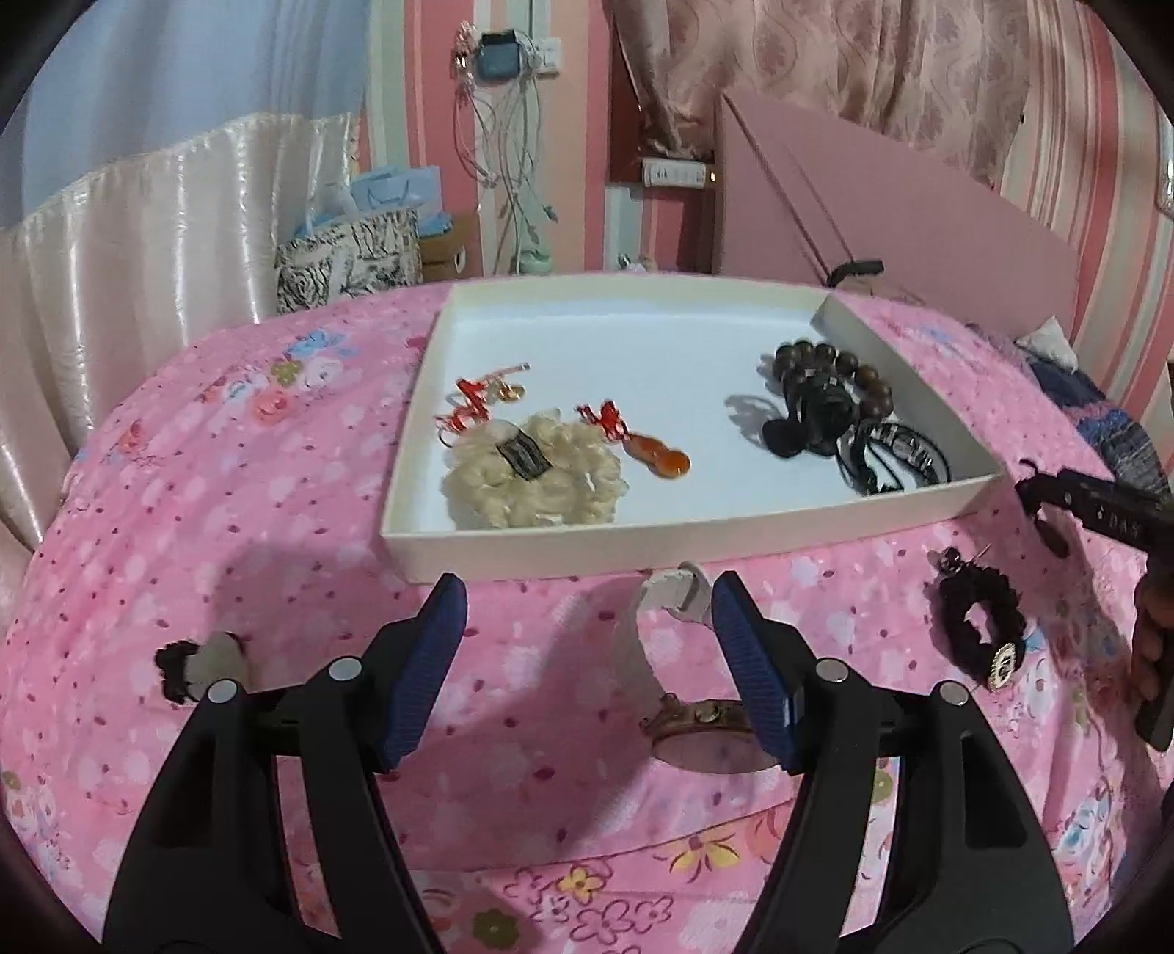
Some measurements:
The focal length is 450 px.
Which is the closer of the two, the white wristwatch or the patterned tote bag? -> Going with the white wristwatch.
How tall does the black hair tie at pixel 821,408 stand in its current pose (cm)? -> It's 4.3 centimeters tall.
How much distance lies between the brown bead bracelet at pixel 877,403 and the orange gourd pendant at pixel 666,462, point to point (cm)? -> Somewhere around 16.3 centimeters.
